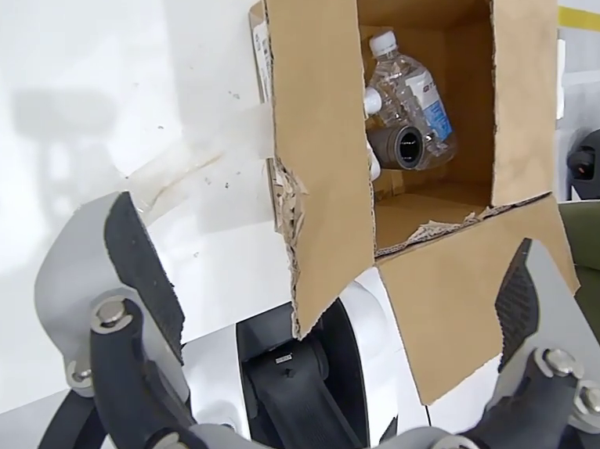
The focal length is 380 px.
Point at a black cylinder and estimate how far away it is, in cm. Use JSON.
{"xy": [395, 145], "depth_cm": 42.0}
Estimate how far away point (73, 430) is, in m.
0.077
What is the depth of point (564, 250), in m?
0.437
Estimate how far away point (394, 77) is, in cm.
43.6
